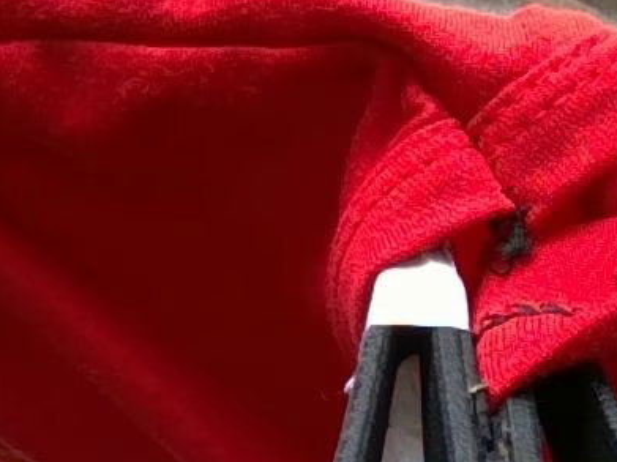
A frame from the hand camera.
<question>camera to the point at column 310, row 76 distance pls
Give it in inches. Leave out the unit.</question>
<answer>5.6</answer>
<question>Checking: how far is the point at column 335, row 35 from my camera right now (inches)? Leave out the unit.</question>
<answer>5.5</answer>
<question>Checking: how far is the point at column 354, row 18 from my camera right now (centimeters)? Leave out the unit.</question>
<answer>14.0</answer>
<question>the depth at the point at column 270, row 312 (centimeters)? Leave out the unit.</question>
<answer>15.3</answer>
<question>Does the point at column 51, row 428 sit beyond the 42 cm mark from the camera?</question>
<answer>no</answer>
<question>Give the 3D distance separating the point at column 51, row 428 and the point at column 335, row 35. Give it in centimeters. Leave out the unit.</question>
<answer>8.2</answer>
